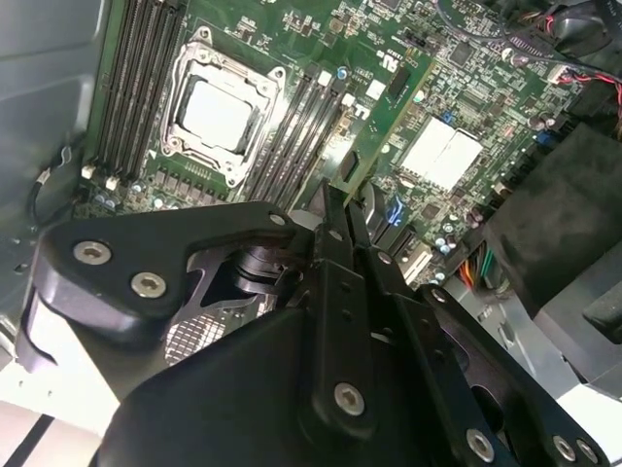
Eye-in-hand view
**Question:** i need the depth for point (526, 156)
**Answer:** It's about 11 in away.

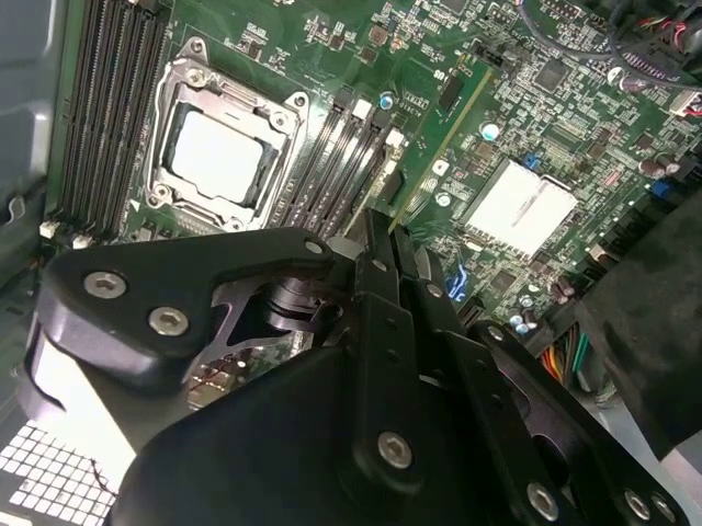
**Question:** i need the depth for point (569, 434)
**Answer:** It's about 4 in away.

